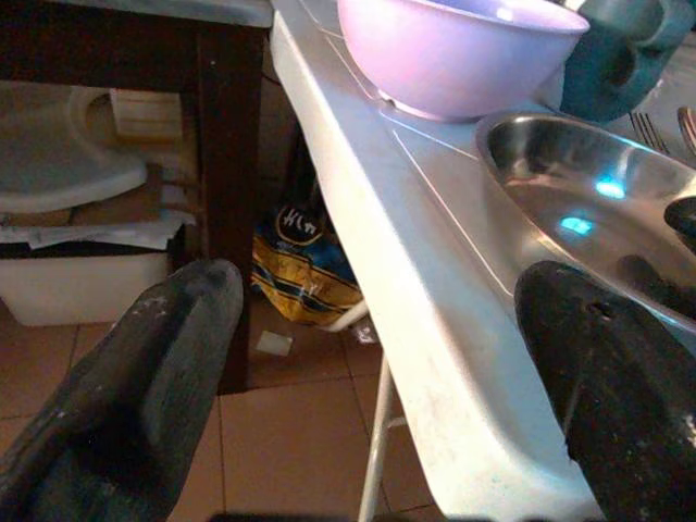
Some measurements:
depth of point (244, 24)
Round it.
About 40 cm from the camera.

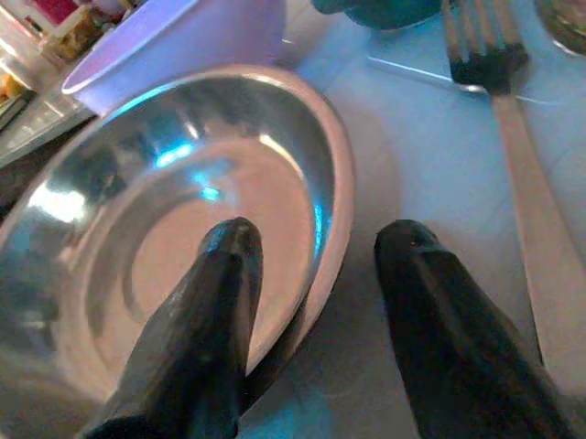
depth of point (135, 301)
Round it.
About 16 cm from the camera.

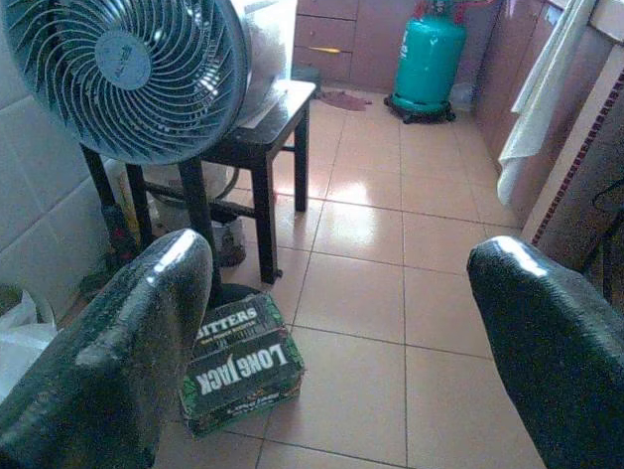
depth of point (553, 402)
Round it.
About 7 cm from the camera.

